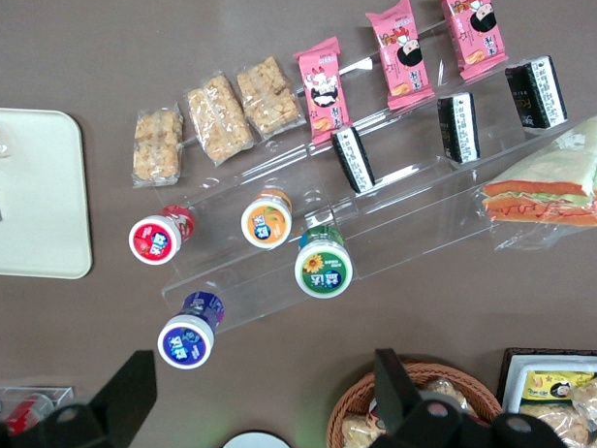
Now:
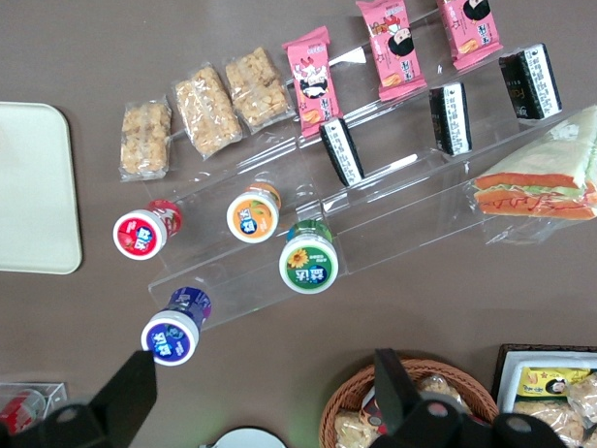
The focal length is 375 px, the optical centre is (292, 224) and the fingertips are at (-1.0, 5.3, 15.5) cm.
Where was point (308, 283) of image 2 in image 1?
[323, 288]
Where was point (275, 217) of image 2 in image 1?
[289, 223]
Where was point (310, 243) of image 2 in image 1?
[325, 248]
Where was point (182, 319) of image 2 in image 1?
[198, 323]
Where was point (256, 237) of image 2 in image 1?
[269, 242]
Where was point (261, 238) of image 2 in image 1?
[274, 243]
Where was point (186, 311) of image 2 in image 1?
[201, 315]
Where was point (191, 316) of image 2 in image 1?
[206, 320]
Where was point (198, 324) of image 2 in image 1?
[212, 328]
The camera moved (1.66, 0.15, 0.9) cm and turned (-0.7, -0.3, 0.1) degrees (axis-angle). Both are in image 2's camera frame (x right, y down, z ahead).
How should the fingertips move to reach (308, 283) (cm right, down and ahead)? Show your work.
In image 1: (323, 288)
Lens distortion: small
With the camera's turn undone = (323, 288) rotated by (0.7, 0.3, -0.1) degrees = (325, 283)
Disparity in x = 325 - 308 = 17 px
Pixels from centre = 325 - 292 = 33 px
Depth = (focal length * move right - pixels from centre * move ahead) / disparity = (375 * 1.66 - 33 * 0.9) / 17 = (622.5 - 29.7) / 17 = 592.8 / 17 = 34.9 cm
Right of the camera = (x - centre x) * depth / focal length = (308 - 292) * 34.9 / 375 = 1.5 cm
Down from the camera = (y - centre y) * depth / focal length = (283 - 224) * 34.9 / 375 = 5.5 cm
From the fingertips = (right, down, depth) - fingertips = (1.5, 5.5, 34.9) - (-1.0, 5.3, 15.5) = (2.5, 0.2, 19.4) cm
If I closed now, would that point be between the fingertips? no
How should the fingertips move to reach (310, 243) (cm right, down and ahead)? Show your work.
In image 1: (325, 248)
Lens distortion: small
With the camera's turn undone = (325, 248) rotated by (0.7, 0.3, -0.1) degrees = (327, 243)
Disparity in x = 327 - 310 = 17 px
Pixels from centre = 327 - 292 = 35 px
Depth = (focal length * move right - pixels from centre * move ahead) / disparity = (375 * 1.66 - 35 * 0.9) / 17 = (622.5 - 31.5) / 17 = 591 / 17 = 34.8 cm
Right of the camera = (x - centre x) * depth / focal length = (310 - 292) * 34.8 / 375 = 1.7 cm
Down from the camera = (y - centre y) * depth / focal length = (243 - 224) * 34.8 / 375 = 1.8 cm
From the fingertips = (right, down, depth) - fingertips = (1.7, 1.8, 34.8) - (-1.0, 5.3, 15.5) = (2.7, -3.5, 19.3) cm
If I closed now, would that point be between the fingertips? no
